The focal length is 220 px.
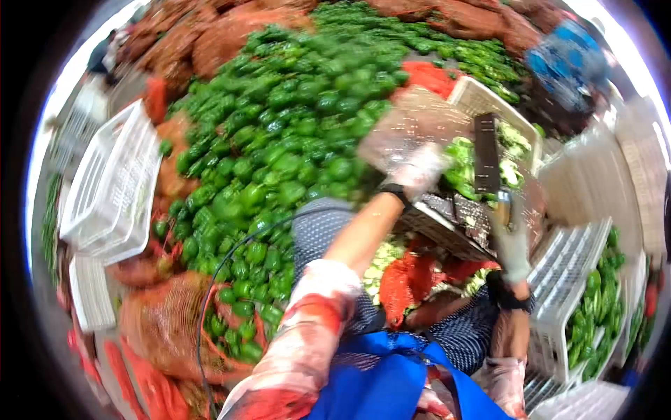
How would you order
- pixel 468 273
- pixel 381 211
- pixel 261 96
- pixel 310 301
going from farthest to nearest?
pixel 468 273 > pixel 261 96 > pixel 381 211 > pixel 310 301

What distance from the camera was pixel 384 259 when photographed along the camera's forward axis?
0.704 meters

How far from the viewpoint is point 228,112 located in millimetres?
632

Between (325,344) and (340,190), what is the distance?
1.805 feet

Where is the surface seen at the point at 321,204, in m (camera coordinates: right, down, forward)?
(-0.053, -0.021, 0.344)

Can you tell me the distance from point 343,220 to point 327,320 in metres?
0.163

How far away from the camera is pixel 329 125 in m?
0.749

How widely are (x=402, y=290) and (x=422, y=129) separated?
1.601ft

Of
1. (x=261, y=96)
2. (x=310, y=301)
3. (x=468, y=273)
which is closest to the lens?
(x=310, y=301)

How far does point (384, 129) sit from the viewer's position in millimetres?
477

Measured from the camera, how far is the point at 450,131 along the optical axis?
0.480 m

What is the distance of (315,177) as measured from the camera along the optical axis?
0.723 metres

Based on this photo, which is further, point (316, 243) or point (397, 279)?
point (397, 279)

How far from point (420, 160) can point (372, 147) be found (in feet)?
0.498

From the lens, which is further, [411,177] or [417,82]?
[417,82]

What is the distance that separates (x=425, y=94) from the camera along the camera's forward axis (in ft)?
1.651

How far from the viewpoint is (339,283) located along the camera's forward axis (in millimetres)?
260

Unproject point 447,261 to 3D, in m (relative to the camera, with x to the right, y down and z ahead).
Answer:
(0.322, 0.154, 0.688)

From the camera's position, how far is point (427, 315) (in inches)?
25.24

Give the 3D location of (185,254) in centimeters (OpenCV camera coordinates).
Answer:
(-67.1, 15.0, 65.3)

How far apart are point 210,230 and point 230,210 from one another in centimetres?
14.5

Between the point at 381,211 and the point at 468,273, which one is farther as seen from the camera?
the point at 468,273

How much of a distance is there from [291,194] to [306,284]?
1.469 ft
